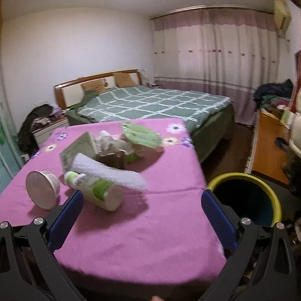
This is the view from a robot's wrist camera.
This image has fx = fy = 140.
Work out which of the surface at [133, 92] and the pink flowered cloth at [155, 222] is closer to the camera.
When the surface at [133, 92] and the pink flowered cloth at [155, 222] are compared by distance to the camera, the closer is the pink flowered cloth at [155, 222].
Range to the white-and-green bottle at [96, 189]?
The distance between the lens and the white-and-green bottle at [96, 189] is 0.23 m.
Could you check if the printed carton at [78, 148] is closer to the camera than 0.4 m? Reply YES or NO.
YES
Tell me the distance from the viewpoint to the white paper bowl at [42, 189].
Relative to the camera, the white paper bowl at [42, 189] sits at a depth of 0.24 m.
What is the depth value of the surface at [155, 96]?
From the lens, the surface at [155, 96] is about 2.03 m away.
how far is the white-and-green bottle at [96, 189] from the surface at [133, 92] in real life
The 3D distance between the surface at [133, 92] and the white-and-green bottle at [96, 189] comes to 2.47 m.
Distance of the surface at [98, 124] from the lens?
The range from the camera to the surface at [98, 124] is 0.61 m.
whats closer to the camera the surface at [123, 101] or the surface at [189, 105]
Between the surface at [123, 101] and the surface at [189, 105], the one that comes first in depth is the surface at [189, 105].
